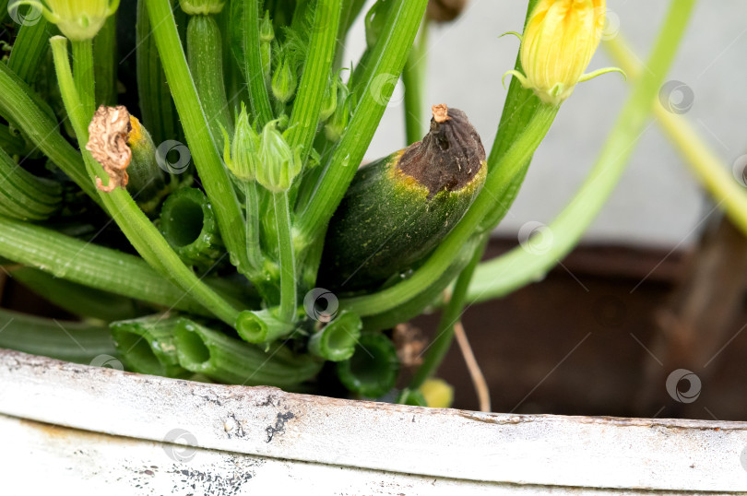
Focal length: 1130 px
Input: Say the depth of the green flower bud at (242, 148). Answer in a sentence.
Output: From where the picture was taken, the green flower bud at (242, 148) is about 604 millimetres away.
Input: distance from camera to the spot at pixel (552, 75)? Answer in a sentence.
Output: The camera sees the spot at pixel (552, 75) at a depth of 626 millimetres.
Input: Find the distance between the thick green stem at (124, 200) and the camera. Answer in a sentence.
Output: The distance between the lens and the thick green stem at (124, 200) is 633 millimetres.
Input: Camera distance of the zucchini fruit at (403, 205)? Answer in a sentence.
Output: Along the camera's viewing axis, the zucchini fruit at (403, 205) is 680 millimetres out.
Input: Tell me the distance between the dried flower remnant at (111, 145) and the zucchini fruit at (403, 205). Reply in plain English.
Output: Straight-line distance, the dried flower remnant at (111, 145) to the zucchini fruit at (403, 205): 177 millimetres.
